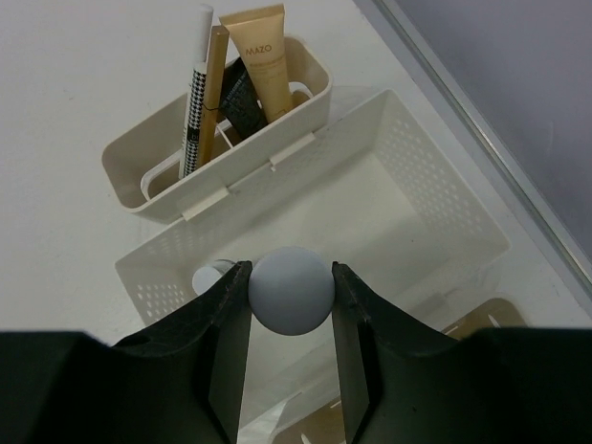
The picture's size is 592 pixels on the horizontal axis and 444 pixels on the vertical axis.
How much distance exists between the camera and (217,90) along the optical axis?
178 mm

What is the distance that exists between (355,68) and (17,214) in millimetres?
329

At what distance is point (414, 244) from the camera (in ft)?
1.01

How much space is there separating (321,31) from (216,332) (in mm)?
334

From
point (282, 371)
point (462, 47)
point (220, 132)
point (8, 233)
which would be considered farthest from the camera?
point (462, 47)

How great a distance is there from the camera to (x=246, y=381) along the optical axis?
0.975 ft

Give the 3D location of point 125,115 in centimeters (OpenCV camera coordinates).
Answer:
(-15.6, -9.7, 33.9)

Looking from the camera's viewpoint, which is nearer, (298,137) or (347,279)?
(347,279)

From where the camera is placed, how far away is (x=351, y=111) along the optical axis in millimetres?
225

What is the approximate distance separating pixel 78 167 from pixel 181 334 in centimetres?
31.4

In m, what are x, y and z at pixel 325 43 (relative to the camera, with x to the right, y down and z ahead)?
(0.027, -0.164, 0.343)

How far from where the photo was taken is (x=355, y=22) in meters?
0.35

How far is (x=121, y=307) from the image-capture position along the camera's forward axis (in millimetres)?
310

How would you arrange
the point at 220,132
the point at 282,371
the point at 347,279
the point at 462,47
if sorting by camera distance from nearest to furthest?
the point at 347,279
the point at 220,132
the point at 282,371
the point at 462,47

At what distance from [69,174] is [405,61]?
0.33 meters

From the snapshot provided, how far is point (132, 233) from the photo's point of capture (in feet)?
1.05

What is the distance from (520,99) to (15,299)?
1.532 ft

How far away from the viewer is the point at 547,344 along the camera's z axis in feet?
0.11

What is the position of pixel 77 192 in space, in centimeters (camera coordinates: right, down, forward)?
(-19.3, -2.6, 32.9)

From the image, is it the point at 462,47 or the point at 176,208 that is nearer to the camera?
the point at 176,208

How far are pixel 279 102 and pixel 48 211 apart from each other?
24.4cm

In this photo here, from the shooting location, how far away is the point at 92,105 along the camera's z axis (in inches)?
13.46

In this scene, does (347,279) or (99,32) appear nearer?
(347,279)
